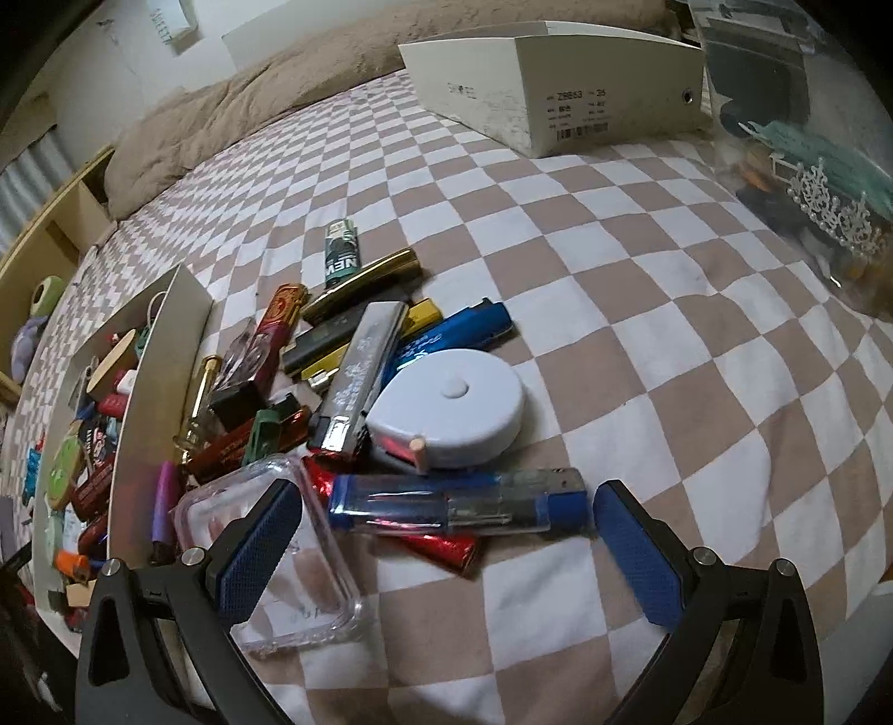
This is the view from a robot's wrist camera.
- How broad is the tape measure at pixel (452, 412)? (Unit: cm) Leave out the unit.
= 5.7
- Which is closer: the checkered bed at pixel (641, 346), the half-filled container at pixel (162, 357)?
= checkered bed
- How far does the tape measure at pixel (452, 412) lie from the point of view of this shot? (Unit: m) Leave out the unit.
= 0.118
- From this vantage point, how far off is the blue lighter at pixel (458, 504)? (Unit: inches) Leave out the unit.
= 4.1
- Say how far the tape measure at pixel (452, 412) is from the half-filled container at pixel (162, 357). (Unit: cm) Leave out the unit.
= 20.5
